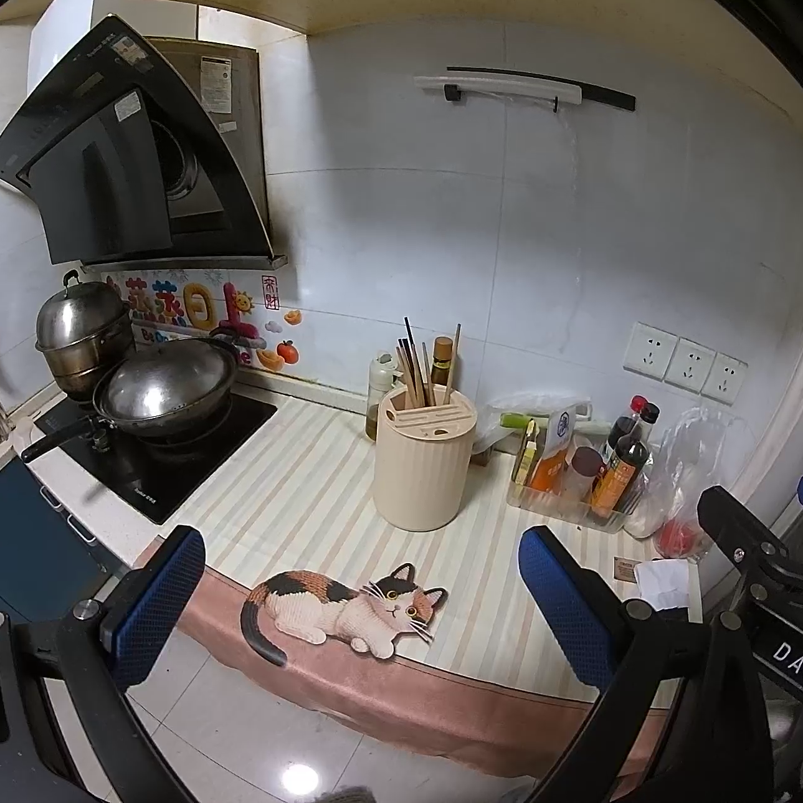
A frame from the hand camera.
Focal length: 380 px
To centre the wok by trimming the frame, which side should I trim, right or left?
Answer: Right.
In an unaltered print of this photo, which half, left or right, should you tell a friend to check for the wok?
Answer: Left.
